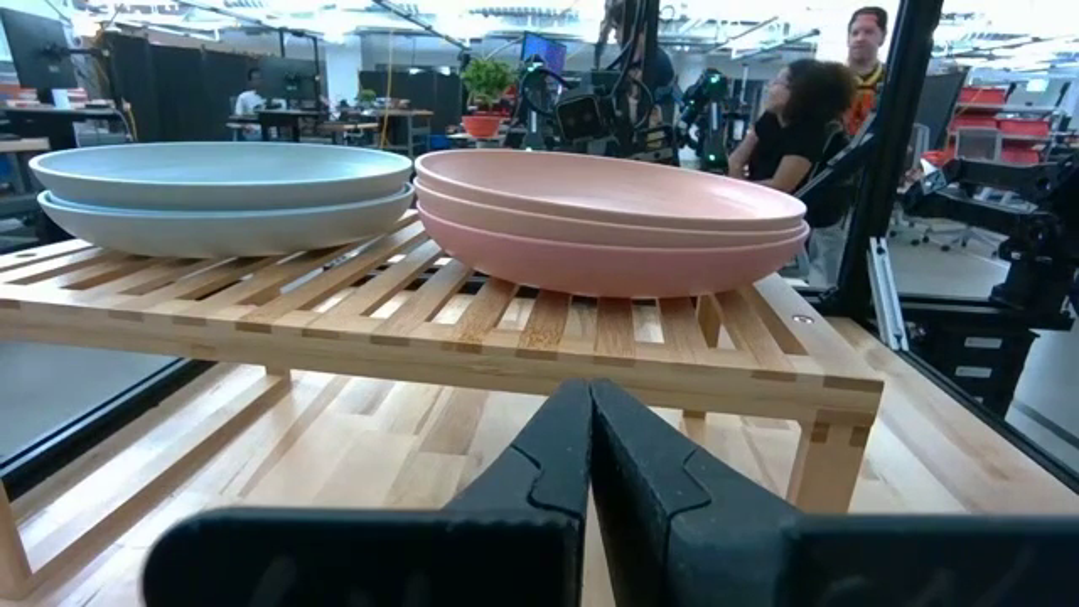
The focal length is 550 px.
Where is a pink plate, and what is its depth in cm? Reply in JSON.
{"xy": [560, 267], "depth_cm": 21.9}
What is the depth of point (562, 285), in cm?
23.0
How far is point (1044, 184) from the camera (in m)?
0.713
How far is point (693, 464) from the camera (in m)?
0.069
